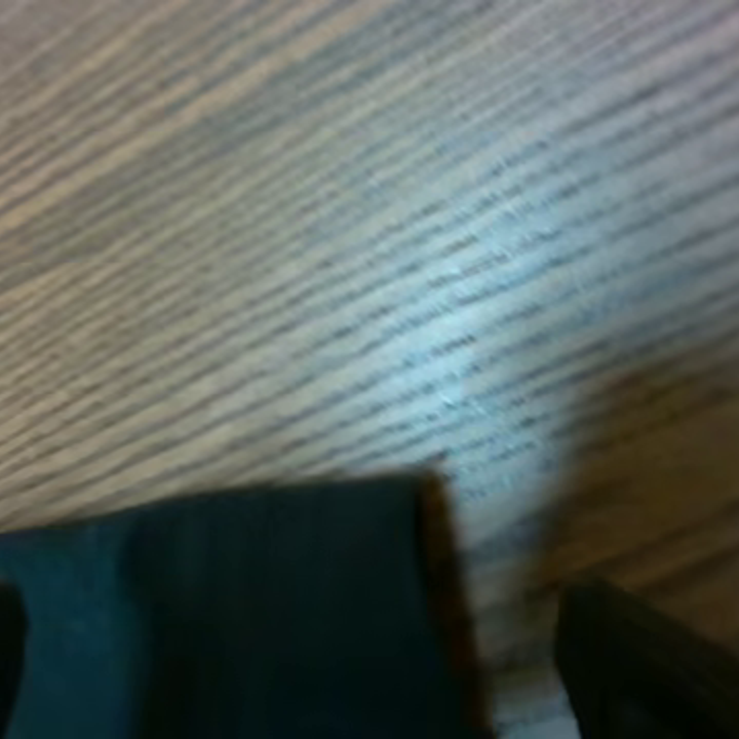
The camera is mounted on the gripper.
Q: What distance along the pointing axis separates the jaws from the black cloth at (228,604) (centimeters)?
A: 2.5 centimeters
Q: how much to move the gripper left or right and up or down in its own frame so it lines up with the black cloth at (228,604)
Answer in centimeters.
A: 1.2 centimeters to the left, 2.3 centimeters down
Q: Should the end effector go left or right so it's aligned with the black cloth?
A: left
